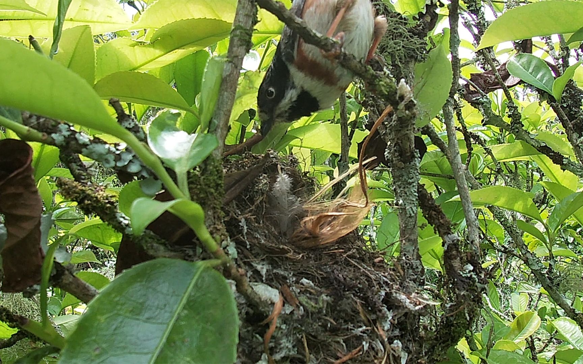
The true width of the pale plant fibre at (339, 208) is 2 centimeters.
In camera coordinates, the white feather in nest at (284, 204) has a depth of 30 centimeters.
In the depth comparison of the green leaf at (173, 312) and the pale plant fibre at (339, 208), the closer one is the green leaf.
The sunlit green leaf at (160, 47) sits 27 centimeters from the camera.
